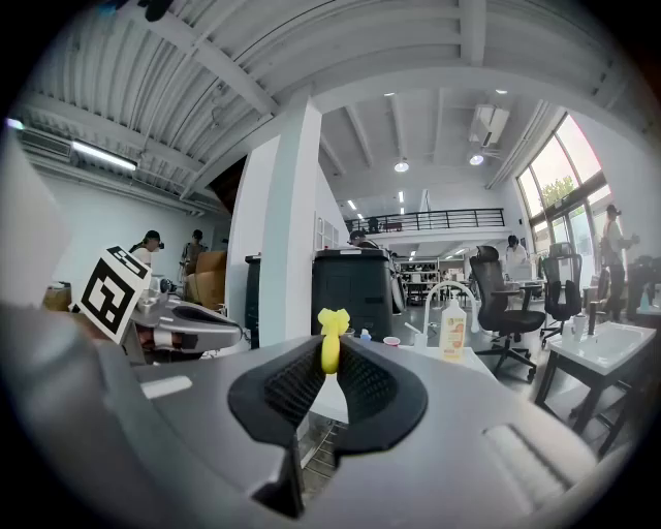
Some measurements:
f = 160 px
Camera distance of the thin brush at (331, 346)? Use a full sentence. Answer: The depth of the thin brush at (331, 346) is 3.8 in.
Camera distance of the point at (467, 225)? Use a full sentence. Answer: The depth of the point at (467, 225) is 182.5 in.
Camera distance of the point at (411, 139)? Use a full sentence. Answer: The depth of the point at (411, 139) is 159.0 in.
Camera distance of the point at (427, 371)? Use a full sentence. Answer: The depth of the point at (427, 371) is 2.1 in.
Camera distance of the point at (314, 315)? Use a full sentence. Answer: The depth of the point at (314, 315) is 38.9 in.
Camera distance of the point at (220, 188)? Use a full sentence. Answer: The depth of the point at (220, 188) is 87.3 in.
